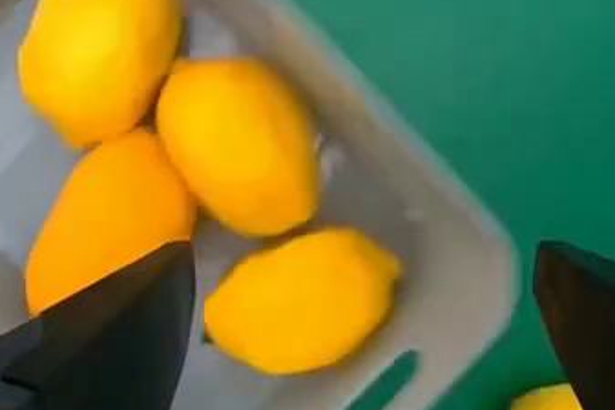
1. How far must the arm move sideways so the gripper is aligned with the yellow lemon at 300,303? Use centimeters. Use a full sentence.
The left-right offset of the yellow lemon at 300,303 with respect to the end effector is 1.4 cm to the left.
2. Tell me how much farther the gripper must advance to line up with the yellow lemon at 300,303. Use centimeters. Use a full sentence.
The fingertips would come level with the yellow lemon at 300,303 after a forward move of 7.2 cm.
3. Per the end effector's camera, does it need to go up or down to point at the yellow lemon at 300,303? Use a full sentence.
To point straight at the yellow lemon at 300,303, the robot's hand shifts in its camera picture down.
